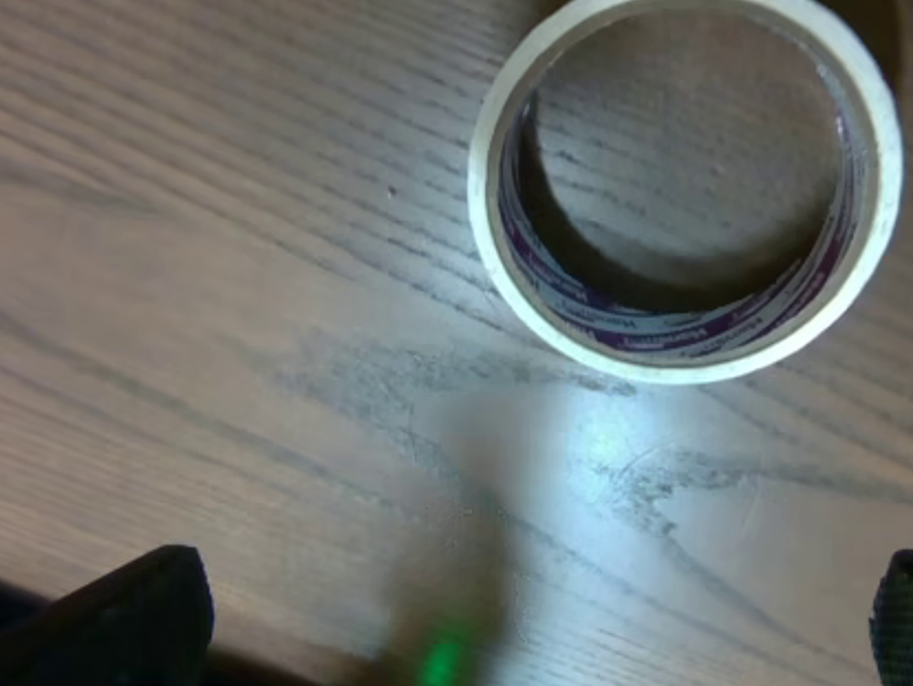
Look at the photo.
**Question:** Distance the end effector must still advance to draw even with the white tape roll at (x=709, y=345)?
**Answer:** Something like 8.3 centimetres.

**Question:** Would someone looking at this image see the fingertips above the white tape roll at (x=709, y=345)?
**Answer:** No.

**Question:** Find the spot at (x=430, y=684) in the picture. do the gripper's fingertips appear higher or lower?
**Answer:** In the picture, the gripper's fingertips appear higher than the spot at (x=430, y=684).

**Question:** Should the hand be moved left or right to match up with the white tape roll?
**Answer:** Right, judging by the image.

